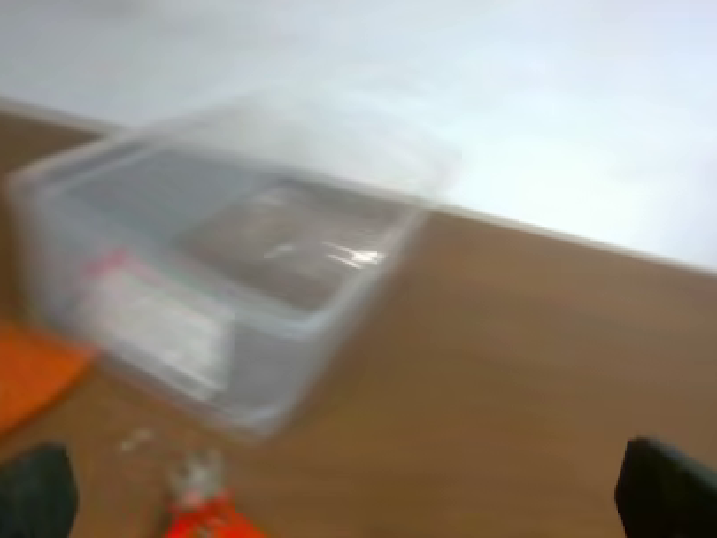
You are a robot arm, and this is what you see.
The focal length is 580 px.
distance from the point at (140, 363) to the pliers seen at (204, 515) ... 9.9 cm
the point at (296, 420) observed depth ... 34.3 cm
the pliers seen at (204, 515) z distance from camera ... 27.2 cm
